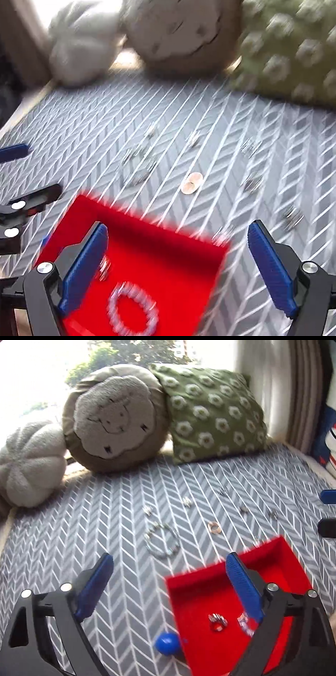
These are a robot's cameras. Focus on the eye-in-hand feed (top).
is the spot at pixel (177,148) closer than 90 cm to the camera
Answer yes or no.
yes
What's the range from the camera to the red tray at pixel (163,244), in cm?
around 26.8 cm
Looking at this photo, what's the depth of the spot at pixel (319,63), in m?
around 0.297 m
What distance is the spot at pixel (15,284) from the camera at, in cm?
around 6.4 cm
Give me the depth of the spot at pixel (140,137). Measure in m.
around 0.408 m
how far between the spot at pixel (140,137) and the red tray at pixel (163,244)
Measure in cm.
around 21.3 cm
